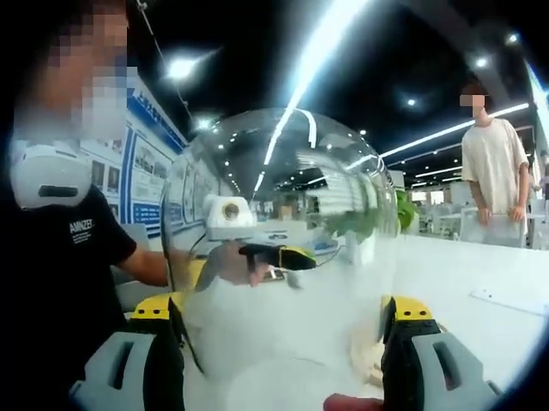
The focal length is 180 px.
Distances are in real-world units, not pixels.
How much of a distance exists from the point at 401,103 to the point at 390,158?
2.38 meters

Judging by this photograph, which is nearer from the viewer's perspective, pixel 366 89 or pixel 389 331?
pixel 389 331

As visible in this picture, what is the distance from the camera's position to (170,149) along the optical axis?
241.7 cm

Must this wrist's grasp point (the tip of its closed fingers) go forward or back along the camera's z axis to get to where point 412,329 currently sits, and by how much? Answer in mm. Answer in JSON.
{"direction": "back", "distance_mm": 76}

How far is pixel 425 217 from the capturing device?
12.853 feet

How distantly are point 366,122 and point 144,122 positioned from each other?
147.38 inches

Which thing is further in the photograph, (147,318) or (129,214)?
(129,214)

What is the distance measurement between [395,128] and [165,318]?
167.37 inches

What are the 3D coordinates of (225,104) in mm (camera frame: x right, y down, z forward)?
(-978, -1808, 2587)

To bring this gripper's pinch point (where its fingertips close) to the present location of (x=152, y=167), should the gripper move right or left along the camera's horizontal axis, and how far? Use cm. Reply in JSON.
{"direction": "left", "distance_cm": 171.7}

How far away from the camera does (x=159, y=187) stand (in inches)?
83.43

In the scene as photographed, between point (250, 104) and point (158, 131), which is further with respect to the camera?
point (250, 104)

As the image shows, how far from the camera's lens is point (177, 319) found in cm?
7.5

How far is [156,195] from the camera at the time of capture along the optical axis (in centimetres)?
201.0

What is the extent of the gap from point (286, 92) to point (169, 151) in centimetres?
207.9

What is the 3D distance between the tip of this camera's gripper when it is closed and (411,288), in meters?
0.42

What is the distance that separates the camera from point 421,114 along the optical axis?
7.604 feet

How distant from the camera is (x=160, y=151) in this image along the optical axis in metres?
2.09

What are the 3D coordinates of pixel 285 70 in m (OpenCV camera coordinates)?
(0.034, -1.888, 1.895)

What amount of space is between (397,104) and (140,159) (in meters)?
3.98

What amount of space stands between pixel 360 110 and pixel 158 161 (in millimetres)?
3435

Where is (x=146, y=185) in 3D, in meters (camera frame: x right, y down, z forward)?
(-1.662, -0.312, 1.732)

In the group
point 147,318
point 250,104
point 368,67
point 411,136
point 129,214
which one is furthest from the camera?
point 411,136

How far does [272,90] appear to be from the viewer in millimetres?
2313

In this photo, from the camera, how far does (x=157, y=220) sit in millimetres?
2008

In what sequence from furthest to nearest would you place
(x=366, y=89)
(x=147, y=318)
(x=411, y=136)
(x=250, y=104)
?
(x=411, y=136) → (x=250, y=104) → (x=366, y=89) → (x=147, y=318)

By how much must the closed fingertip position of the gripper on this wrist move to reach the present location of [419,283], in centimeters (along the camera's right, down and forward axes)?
(36.5, 14.6, 23.4)
